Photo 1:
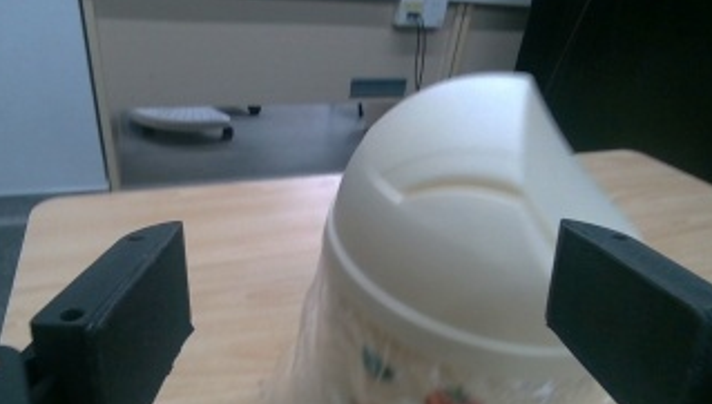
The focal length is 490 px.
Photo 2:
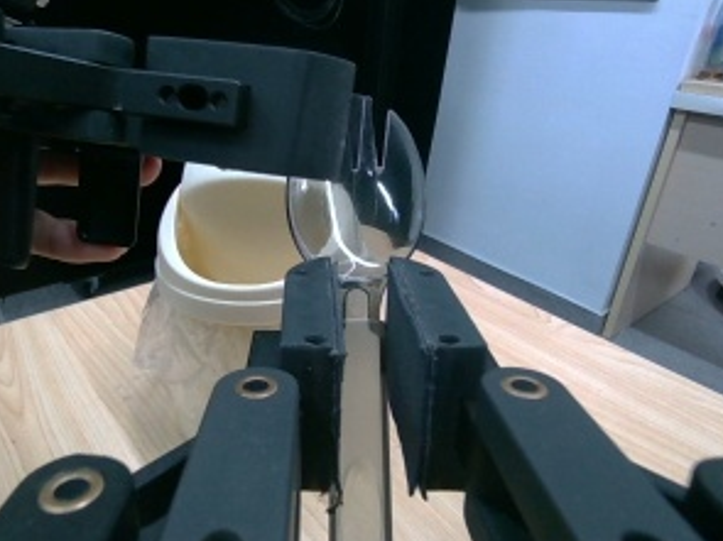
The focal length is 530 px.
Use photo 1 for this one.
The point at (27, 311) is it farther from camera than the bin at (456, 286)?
yes

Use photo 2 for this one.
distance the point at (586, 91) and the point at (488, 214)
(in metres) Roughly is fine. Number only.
0.5

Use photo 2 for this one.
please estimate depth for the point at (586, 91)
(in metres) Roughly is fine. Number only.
1.5

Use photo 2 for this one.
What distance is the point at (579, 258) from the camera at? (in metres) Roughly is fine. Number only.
1.6

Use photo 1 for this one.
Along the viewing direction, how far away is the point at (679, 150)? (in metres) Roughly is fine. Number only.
1.5

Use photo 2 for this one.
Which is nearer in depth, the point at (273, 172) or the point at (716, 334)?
point at (273, 172)

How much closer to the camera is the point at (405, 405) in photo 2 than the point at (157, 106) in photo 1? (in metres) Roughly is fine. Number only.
1.3

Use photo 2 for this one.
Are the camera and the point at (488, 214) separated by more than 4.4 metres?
no

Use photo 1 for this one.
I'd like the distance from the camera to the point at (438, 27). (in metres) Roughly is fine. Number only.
1.7

